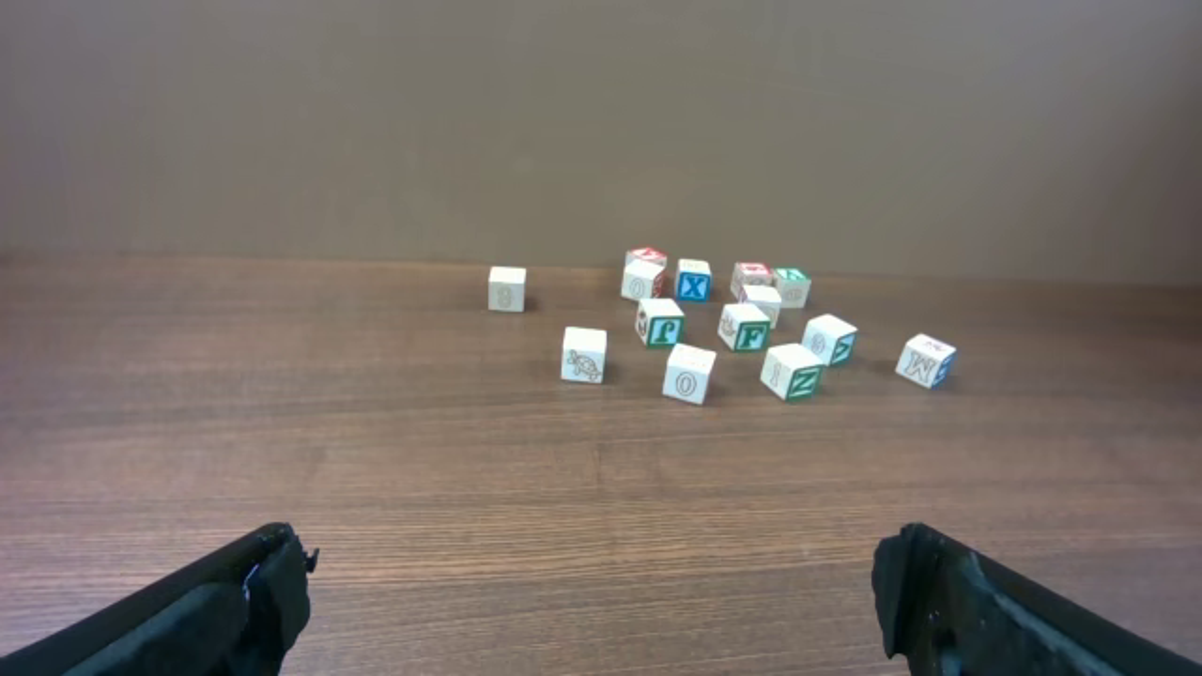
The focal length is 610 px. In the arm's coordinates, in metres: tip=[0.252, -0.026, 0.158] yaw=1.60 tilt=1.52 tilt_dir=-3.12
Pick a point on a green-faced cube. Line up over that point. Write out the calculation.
Green-faced cube: at (791, 374)
Spot straight below the gripper: below the picture
Gap right in the picture ≈ 0.153 m
Gap up in the picture ≈ 0.311 m
Picture right, in the arm's axes = (cos(yaw), sin(yaw)) = (cos(1.60), sin(1.60)) = (-0.029, 1.000)
Picture up, in the arm's axes = (-sin(yaw), cos(yaw)) = (-1.000, -0.029)
Move = gap right * picture right + gap up * picture up = 0.153 * (-0.029, 1.000) + 0.311 * (-1.000, -0.029) = (-0.315, 0.144) m
Target = tip + move = (0.252, -0.026) + (-0.315, 0.144) = (-0.063, 0.118) m
Distance to move = sqrt((-0.315)^2 + 0.144^2) = 0.346 m
Already lined up (within 0.02 m)? 0.346 >= 0.02, so no
